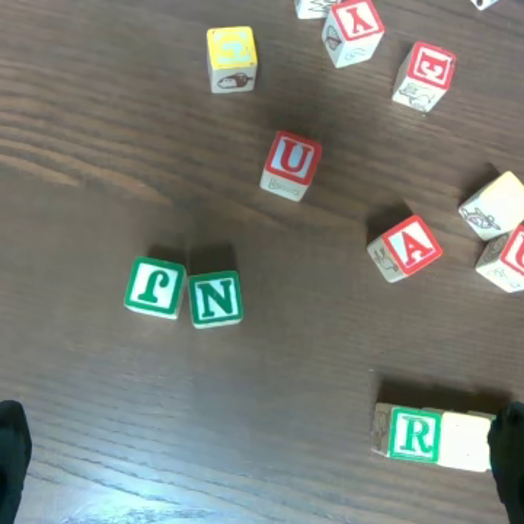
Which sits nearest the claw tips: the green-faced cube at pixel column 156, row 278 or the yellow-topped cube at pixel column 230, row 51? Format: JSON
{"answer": "green-faced cube"}
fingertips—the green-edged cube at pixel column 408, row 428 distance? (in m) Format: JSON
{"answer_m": 0.204}
